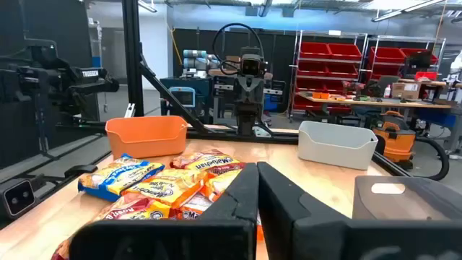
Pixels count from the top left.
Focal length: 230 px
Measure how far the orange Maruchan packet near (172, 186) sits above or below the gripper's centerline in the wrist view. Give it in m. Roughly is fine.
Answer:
down 0.17 meters
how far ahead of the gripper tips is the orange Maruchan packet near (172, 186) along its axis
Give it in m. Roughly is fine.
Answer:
0.24 meters
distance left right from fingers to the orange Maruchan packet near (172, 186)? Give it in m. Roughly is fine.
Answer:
left 0.11 meters
